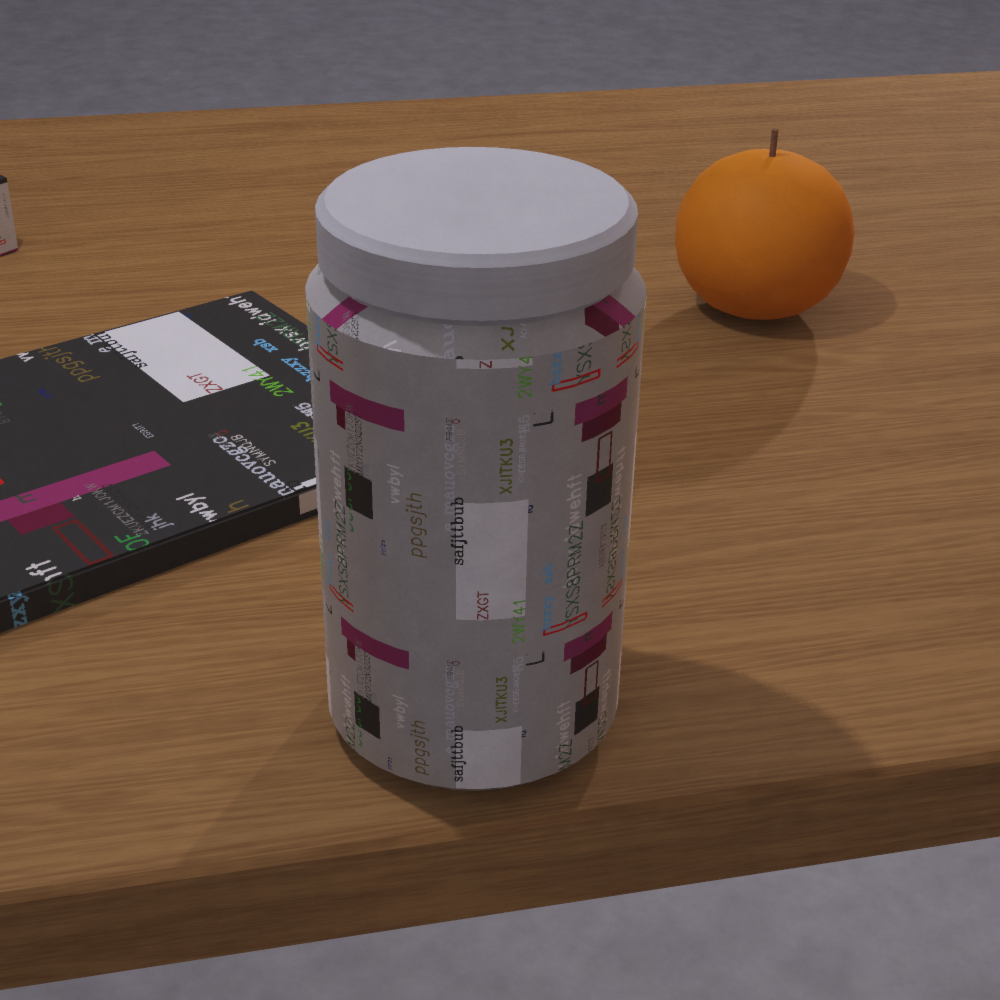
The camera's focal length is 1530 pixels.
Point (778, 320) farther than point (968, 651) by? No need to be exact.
Approx. 182 mm.
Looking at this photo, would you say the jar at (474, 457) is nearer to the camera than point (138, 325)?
Yes.
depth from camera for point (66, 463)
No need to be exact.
Approx. 474 mm.
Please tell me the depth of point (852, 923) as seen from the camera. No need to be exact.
Approx. 1484 mm.
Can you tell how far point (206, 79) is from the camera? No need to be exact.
Approx. 3873 mm.
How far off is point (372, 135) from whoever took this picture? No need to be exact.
Approx. 783 mm.
